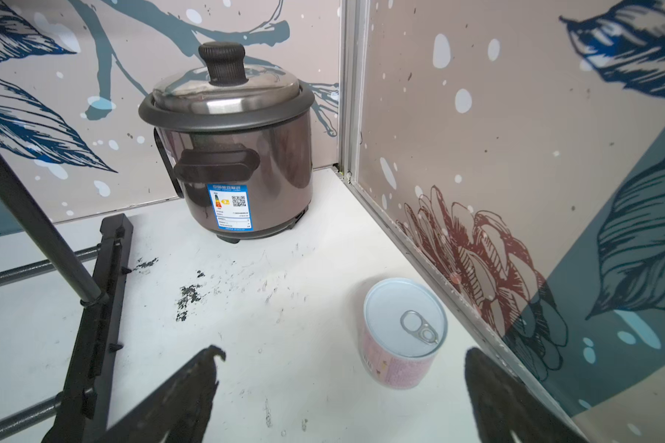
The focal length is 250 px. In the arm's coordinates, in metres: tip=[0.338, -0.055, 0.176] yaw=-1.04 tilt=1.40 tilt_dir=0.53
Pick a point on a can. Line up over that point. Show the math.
Can: at (404, 329)
Going straight down, the gripper lands: below the image
Gap right in the image: about 0.057 m
Gap up in the image: about 0.075 m
Image right, in the arm's axes = (cos(yaw), sin(yaw)) = (cos(-1.04), sin(-1.04)) = (0.506, -0.862)
Image up, in the arm's axes = (-sin(yaw), cos(yaw)) = (0.862, 0.506)
Move = gap right * image right + gap up * image up = 0.057 * (0.506, -0.862) + 0.075 * (0.862, 0.506) = (0.093, -0.011) m
New position = tip + move = (0.338, -0.055) + (0.093, -0.011) = (0.431, -0.066) m
Length of the move = sqrt(0.093^2 + (-0.011)^2) = 0.094 m
Lined up before the move (within 0.02 m)? 0.094 >= 0.02, so no
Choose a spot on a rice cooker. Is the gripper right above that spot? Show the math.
Rice cooker: at (233, 164)
Going straight down, the gripper lands: below the image
Gap right in the image: about -0.114 m
Gap up in the image: about 0.195 m
Image right, in the arm's axes = (cos(yaw), sin(yaw)) = (cos(-1.04), sin(-1.04)) = (0.506, -0.862)
Image up, in the arm's axes = (-sin(yaw), cos(yaw)) = (0.862, 0.506)
Move = gap right * image right + gap up * image up = -0.114 * (0.506, -0.862) + 0.195 * (0.862, 0.506) = (0.110, 0.197) m
New position = tip + move = (0.338, -0.055) + (0.110, 0.197) = (0.448, 0.142) m
Length of the move = sqrt(0.110^2 + 0.197^2) = 0.226 m
Lined up (within 0.02 m)? 0.226 >= 0.02, so no
